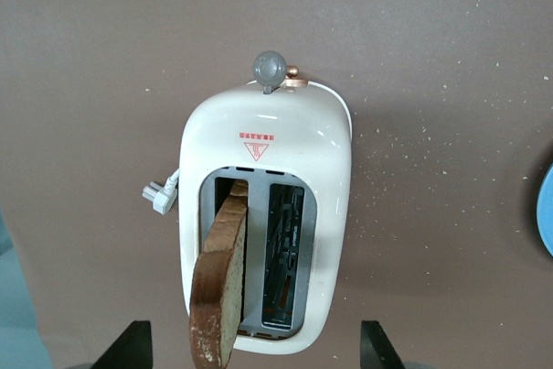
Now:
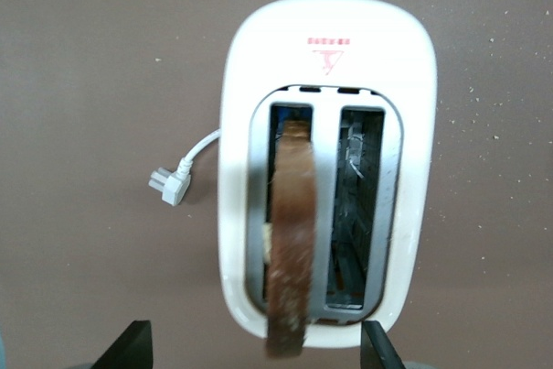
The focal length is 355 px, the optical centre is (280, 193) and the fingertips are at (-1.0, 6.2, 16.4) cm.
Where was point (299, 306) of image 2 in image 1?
[211, 348]
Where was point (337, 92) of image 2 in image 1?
[266, 173]
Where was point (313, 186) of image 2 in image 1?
[224, 267]
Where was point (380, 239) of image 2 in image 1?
[302, 281]
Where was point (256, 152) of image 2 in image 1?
[205, 211]
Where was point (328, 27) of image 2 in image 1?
[257, 125]
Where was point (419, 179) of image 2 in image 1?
[331, 240]
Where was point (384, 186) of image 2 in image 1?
[304, 243]
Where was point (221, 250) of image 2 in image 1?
[182, 276]
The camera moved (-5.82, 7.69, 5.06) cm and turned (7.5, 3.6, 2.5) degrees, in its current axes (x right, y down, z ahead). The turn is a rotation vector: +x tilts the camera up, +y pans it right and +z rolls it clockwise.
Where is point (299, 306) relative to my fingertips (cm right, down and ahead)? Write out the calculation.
Match in image 1: (211, 348)
Lens distortion: small
With the camera's turn undone = (211, 348) rotated by (-7.5, -3.6, -2.5) degrees = (190, 414)
Disparity in x = 190 - 299 = -109 px
Pixels from centre = 190 - 280 = -90 px
Depth = (focal length · move right - pixels from centre · move ahead) / disparity = (355 · (-5.82) - (-90) · 5.06) / (-109) = (-2066.1 - (-455.4)) / (-109) = -1610.7 / (-109) = 14.8 cm
Right of the camera = (x - centre x) · depth / focal length = (299 - 280) · 14.8 / 355 = 0.8 cm
Down from the camera = (y - centre y) · depth / focal length = (306 - 193) · 14.8 / 355 = 4.7 cm
Offset = (right, down, depth) - fingertips = (0.8, 4.7, 14.8) - (-1.0, 6.2, 16.4) = (1.8, -1.5, -1.6) cm
Would the fingertips close on that exact spot? maybe
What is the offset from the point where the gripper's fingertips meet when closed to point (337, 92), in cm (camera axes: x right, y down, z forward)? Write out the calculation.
Match in image 1: (266, 173)
Lens distortion: small
With the camera's turn undone = (266, 173) rotated by (-7.5, -3.6, -2.5) degrees = (244, 221)
Disparity in y = 221 - 92 = 129 px
Pixels from centre = 221 - 193 = 28 px
Depth = (focal length · move down - pixels from centre · move ahead) / disparity = (355 · 7.69 - 28 · 5.06) / 129 = (2729.95 - 141.68) / 129 = 2588.27 / 129 = 20.1 cm
Right of the camera = (x - centre x) · depth / focal length = (337 - 280) · 20.1 / 355 = 3.2 cm
Down from the camera = (y - centre y) · depth / focal length = (92 - 193) · 20.1 / 355 = -5.7 cm
Offset = (right, down, depth) - fingertips = (3.2, -5.7, 20.1) - (-1.0, 6.2, 16.4) = (4.2, -11.9, 3.7) cm
Would the fingertips close on that exact spot? no
